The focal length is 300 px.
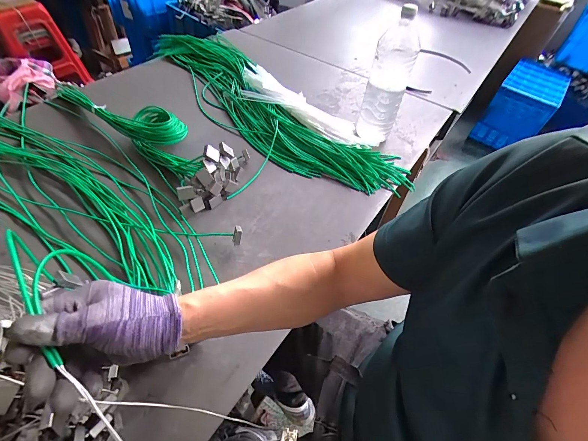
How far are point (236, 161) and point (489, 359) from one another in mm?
625

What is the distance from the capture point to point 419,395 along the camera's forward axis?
0.849 feet

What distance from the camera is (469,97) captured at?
3.382ft

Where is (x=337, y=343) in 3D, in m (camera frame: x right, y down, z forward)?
(0.077, 0.218, 0.525)

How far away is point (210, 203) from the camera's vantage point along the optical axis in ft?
2.187

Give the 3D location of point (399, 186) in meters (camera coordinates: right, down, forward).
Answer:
(0.267, -0.086, 0.751)

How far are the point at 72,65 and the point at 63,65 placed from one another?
4.9 cm

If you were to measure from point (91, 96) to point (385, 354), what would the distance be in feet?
4.234

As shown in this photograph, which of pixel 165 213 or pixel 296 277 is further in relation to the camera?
pixel 165 213

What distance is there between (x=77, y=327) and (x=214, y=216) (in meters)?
0.422

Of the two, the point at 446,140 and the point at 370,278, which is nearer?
the point at 370,278

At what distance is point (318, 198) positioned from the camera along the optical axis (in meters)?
0.706

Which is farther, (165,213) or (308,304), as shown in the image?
(165,213)

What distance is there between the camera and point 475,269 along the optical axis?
21.5cm

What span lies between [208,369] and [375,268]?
1.040ft

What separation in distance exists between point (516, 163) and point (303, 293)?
238 millimetres

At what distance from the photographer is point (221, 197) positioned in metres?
0.681

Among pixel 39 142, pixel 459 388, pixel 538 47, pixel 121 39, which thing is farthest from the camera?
pixel 121 39

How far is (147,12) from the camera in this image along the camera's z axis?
1.524 metres

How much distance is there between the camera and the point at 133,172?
0.715 m

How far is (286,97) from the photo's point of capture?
86.7 centimetres

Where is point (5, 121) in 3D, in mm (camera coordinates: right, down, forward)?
(-784, -268, 804)

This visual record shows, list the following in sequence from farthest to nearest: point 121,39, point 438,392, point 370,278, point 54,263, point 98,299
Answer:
point 121,39 → point 54,263 → point 370,278 → point 98,299 → point 438,392
